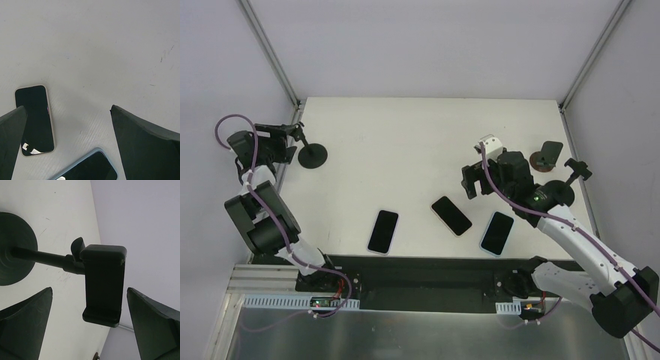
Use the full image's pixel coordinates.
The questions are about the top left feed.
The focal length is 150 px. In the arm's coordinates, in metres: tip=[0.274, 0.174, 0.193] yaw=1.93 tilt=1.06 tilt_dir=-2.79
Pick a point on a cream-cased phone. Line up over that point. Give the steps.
Cream-cased phone: pixel (34, 120)
Spot straight below the gripper: (69, 114)
Error right in the picture ≈ -0.075 m
Error up in the picture ≈ -0.012 m
Picture right, in the arm's axes = (cos(yaw), sin(yaw)) = (cos(1.93), sin(1.93)) = (-0.352, 0.936)
Picture up, in the arm's axes = (-sin(yaw), cos(yaw)) = (-0.936, -0.352)
Move = error right * picture right + error up * picture up = -0.075 * (-0.352, 0.936) + (-0.012) * (-0.936, -0.352) = (0.038, -0.066) m
Goal = tip + move = (0.274, 0.174) + (0.038, -0.066) = (0.312, 0.108) m
Length of the move = sqrt(0.038^2 + (-0.066)^2) = 0.076 m
Already lined up (within 0.02 m)? 0.076 >= 0.02, so no
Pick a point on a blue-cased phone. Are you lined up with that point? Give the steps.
Blue-cased phone: pixel (88, 169)
Spot straight below the gripper: (69, 114)
Error right in the picture ≈ 0.041 m
Error up in the picture ≈ -0.114 m
Picture right, in the arm's axes = (cos(yaw), sin(yaw)) = (cos(1.93), sin(1.93)) = (-0.352, 0.936)
Picture up, in the arm's axes = (-sin(yaw), cos(yaw)) = (-0.936, -0.352)
Move = error right * picture right + error up * picture up = 0.041 * (-0.352, 0.936) + (-0.114) * (-0.936, -0.352) = (0.092, 0.079) m
Goal = tip + move = (0.274, 0.174) + (0.092, 0.079) = (0.366, 0.253) m
Length of the move = sqrt(0.092^2 + 0.079^2) = 0.121 m
Lined up (within 0.02 m)? 0.121 >= 0.02, so no
